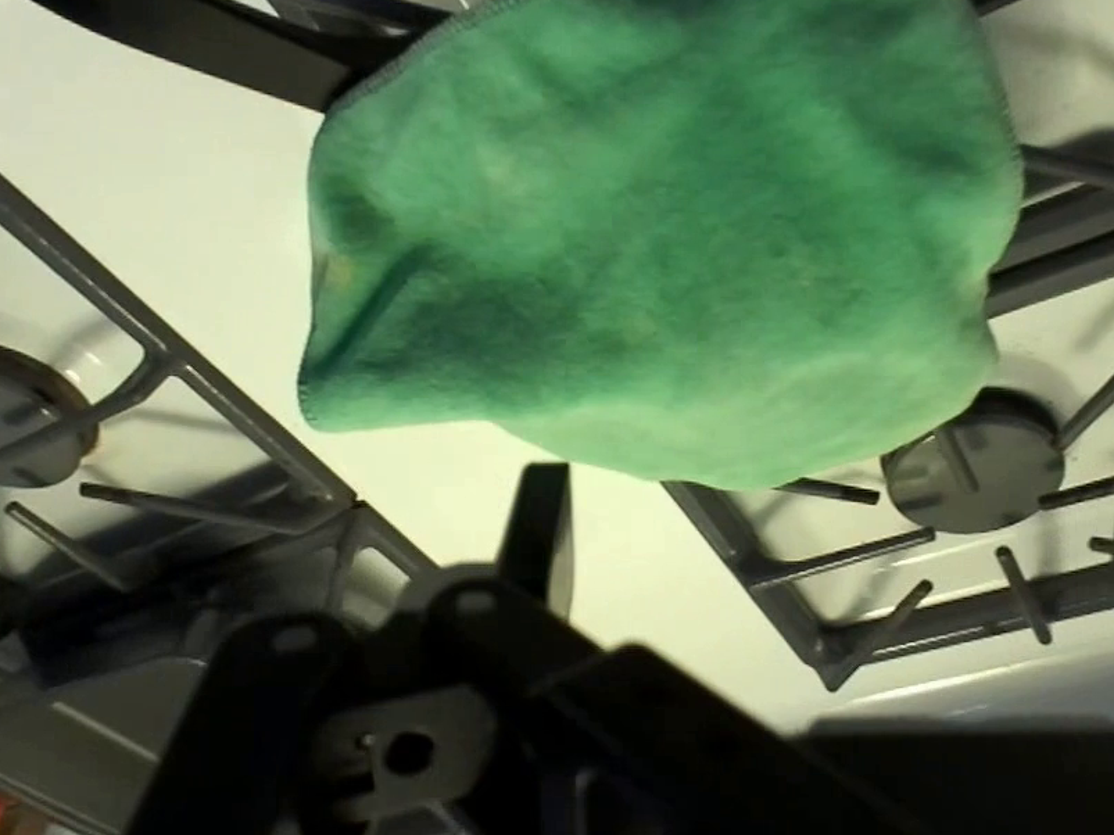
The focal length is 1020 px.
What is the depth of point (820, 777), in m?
0.08
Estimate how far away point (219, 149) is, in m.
0.38
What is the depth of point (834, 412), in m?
0.27
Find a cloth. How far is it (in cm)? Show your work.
Position in the image: (667, 214)
Endpoints: (308, 168), (1021, 203)
Size in pixels = sqrt((1021 - 308)^2 + (203 - 168)^2) = 714 px
Actual size ≈ 17.5 cm
Distance from the camera = focal length * actual size / size in pixels = 1020 * 17.5 / 714 = 25.0 cm
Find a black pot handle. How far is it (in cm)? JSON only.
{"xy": [156, 17], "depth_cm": 25.4}
